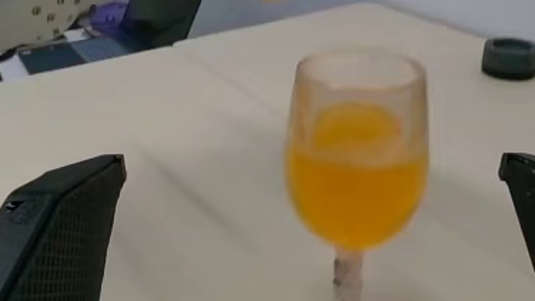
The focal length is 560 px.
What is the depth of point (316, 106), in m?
0.23
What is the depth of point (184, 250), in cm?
39.3
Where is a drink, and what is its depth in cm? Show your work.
Location: (357, 174)
Endpoints: (317, 116), (399, 230)
Size in the image = √((399 - 317)² + (230 - 116)²) = 140 px
True size ≈ 6.2 cm
Distance = focal length · true size / size in the image = 560 · 6.2 / 140 = 24.8 cm
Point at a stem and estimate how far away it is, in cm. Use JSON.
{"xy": [347, 261], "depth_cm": 26.6}
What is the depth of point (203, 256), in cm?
38.6
